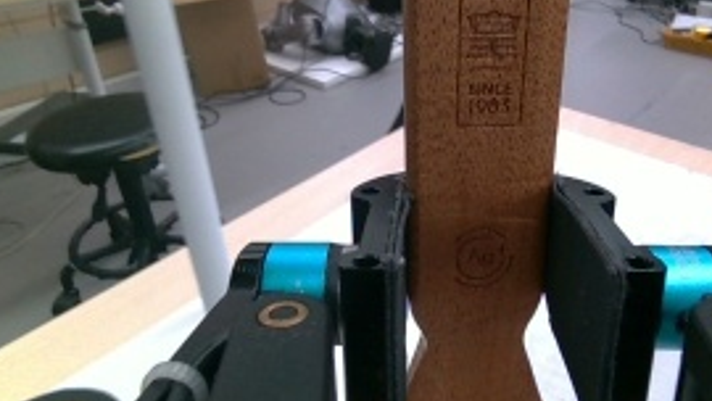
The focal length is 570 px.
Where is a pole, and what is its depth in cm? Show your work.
Position in the image: (167, 77)
Edges: (146, 95), (190, 84)
Span in pixels = sqrt((190 - 146)**2 + (95 - 84)**2) = 45 px
True span ~ 1.8 cm
Depth = focal length * true span / span in pixels = 570 * 1.8 / 45 = 22.8 cm
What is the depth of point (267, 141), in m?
2.00
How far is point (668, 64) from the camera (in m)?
2.69
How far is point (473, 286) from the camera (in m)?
0.10
